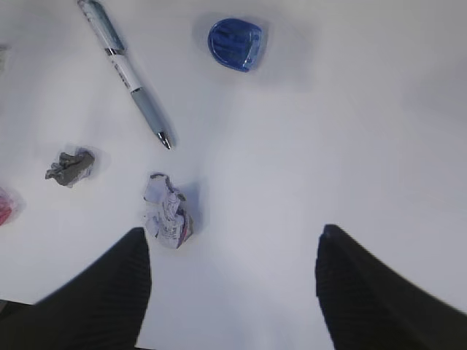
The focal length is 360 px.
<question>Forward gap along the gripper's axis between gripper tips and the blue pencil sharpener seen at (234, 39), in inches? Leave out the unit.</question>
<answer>7.8</answer>
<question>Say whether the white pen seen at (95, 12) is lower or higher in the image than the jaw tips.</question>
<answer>higher</answer>
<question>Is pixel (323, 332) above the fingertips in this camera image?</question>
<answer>no</answer>
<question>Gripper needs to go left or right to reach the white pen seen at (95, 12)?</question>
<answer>left</answer>
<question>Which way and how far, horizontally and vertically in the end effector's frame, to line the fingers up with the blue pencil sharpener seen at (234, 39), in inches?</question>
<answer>0.3 right / 1.7 up</answer>
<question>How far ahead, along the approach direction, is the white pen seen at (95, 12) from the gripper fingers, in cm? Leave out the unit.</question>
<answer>21.6</answer>
